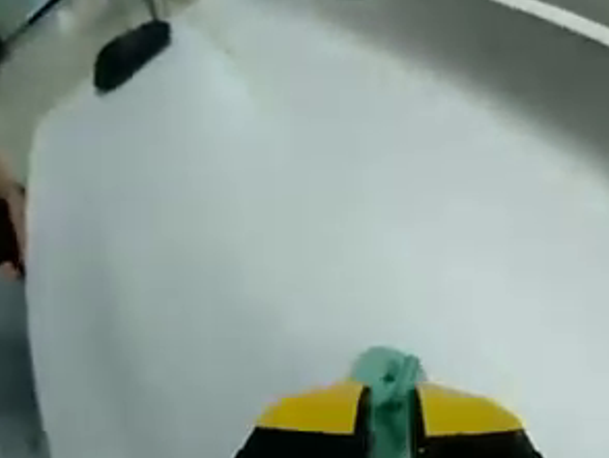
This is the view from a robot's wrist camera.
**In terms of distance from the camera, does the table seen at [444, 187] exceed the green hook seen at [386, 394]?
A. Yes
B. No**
A

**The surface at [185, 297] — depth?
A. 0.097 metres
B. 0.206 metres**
B

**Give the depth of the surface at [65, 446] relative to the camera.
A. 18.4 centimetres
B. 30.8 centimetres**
A

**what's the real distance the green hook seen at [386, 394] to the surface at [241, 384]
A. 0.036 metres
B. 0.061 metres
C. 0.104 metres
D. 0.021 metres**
B

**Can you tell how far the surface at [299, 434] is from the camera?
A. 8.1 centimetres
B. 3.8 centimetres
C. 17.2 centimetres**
A

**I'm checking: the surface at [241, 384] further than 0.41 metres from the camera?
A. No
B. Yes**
A

